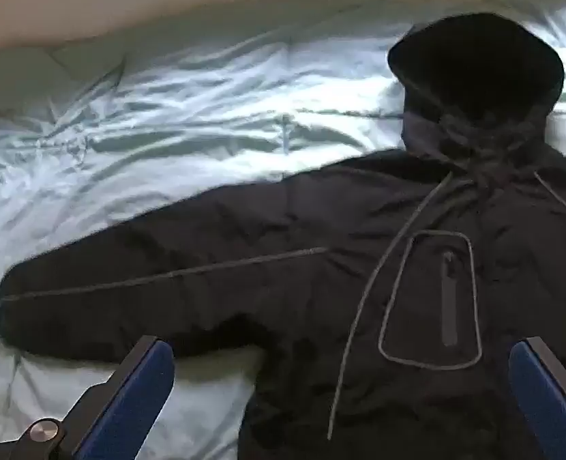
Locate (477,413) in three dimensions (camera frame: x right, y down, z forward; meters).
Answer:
(0.165, 0.165, 0.316)

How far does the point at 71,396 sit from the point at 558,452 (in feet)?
1.553

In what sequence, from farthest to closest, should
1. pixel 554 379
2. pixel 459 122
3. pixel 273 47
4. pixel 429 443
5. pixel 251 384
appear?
pixel 273 47
pixel 459 122
pixel 251 384
pixel 429 443
pixel 554 379

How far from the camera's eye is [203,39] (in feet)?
2.395

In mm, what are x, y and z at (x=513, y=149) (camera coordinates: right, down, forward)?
(286, -101, 463)

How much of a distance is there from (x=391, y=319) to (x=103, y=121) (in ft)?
1.963

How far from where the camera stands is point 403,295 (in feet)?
1.334

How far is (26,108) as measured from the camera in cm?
77.0

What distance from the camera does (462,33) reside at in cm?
49.8

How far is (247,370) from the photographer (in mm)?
393

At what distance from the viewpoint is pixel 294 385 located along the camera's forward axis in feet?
1.189

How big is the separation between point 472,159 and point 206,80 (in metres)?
0.450

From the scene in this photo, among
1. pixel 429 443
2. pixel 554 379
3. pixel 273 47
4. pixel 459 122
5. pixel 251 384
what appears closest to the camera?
pixel 554 379

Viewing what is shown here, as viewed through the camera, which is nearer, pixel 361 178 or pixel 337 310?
pixel 337 310

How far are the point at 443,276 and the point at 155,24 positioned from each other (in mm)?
735

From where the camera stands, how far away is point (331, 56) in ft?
2.138

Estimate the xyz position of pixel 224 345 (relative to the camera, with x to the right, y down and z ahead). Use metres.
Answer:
(-0.060, 0.114, 0.404)

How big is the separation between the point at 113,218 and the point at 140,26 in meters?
0.471

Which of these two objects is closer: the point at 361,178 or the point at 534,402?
the point at 534,402

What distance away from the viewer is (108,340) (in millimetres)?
423

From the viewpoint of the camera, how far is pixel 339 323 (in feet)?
1.299

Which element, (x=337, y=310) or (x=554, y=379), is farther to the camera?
(x=337, y=310)

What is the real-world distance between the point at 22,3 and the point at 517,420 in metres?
1.131
